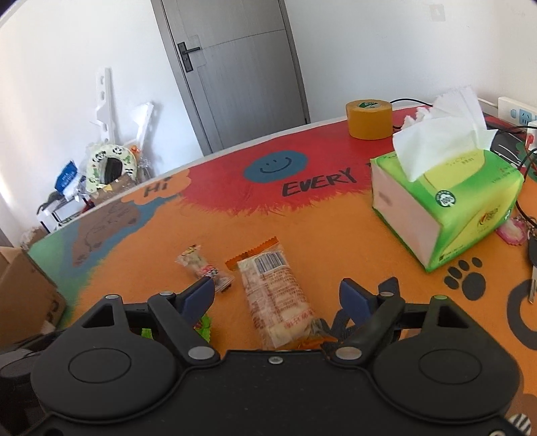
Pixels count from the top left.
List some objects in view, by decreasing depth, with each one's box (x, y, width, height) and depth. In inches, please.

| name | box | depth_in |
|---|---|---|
| gray door | [162, 0, 147, 152] | 60.2 |
| blue plastic package | [55, 161, 23, 33] | 57.8 |
| brown cardboard box | [91, 173, 45, 33] | 56.6 |
| white plastic bracket | [96, 68, 20, 76] | 51.1 |
| yellow tape roll | [346, 99, 47, 41] | 13.7 |
| packaged bread snack | [176, 245, 58, 47] | 8.8 |
| packaged bread snack | [226, 238, 96, 112] | 6.1 |
| green tissue pack | [371, 150, 153, 122] | 5.5 |

